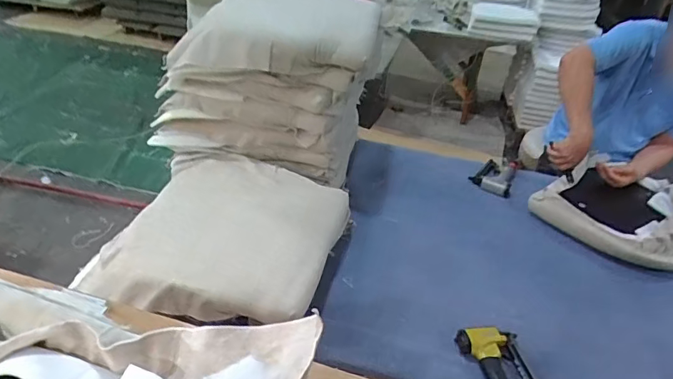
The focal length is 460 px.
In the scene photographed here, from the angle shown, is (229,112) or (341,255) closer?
(341,255)

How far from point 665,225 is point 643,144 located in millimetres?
496

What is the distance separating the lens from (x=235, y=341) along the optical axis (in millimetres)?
548

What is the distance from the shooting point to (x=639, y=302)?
48.63 inches

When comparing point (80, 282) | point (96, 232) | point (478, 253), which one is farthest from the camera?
point (96, 232)

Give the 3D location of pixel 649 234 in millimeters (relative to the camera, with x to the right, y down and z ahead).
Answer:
(905, 129, 1342)

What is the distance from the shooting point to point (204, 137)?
4.788 feet

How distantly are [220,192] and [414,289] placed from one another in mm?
580

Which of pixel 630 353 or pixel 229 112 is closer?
pixel 630 353

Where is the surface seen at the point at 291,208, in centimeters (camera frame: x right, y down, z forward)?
(-12.4, 5.2, 127.2)

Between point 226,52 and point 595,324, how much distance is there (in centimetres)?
126.7

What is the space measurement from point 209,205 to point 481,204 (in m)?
0.874

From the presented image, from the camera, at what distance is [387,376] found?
1020 millimetres

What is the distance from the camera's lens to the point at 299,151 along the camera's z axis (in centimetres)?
140.9

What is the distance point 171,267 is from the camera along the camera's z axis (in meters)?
1.022

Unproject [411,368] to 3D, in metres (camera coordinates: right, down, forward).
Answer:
(0.164, 0.393, 1.021)

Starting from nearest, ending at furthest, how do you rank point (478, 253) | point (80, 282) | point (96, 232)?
1. point (80, 282)
2. point (478, 253)
3. point (96, 232)

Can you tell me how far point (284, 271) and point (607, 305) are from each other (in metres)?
0.845

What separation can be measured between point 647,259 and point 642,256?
1.7 centimetres

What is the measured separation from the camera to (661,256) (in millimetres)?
1323

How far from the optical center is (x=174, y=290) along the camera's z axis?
39.47 inches

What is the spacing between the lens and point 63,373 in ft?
1.830

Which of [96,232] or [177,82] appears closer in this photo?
[177,82]
